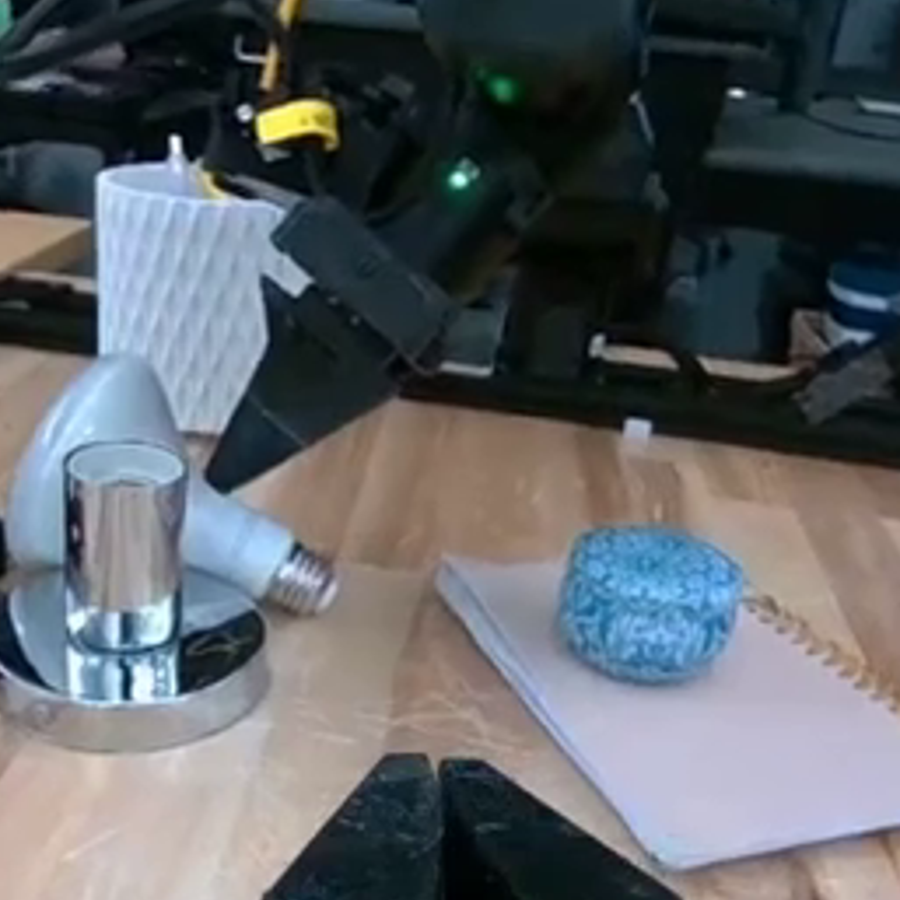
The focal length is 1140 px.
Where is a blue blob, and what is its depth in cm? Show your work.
Pixel: (649, 586)
Endpoints: (567, 580), (731, 630)
Span in the image = √((731 - 567)² + (630 - 580)²) = 171 px
Actual span ≈ 5.9 cm
Depth = focal length × actual span / span in the image = 1140 × 5.9 / 171 = 39.3 cm
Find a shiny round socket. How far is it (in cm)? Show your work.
Pixel: (120, 474)
Endpoints: (126, 442), (126, 649)
Span in the image = 649 - 442 = 207 px
Actual span ≈ 6.7 cm
Depth = focal length × actual span / span in the image = 1140 × 6.7 / 207 = 36.9 cm
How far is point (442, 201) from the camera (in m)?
0.379
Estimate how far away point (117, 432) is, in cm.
39.3
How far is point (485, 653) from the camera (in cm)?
43.3
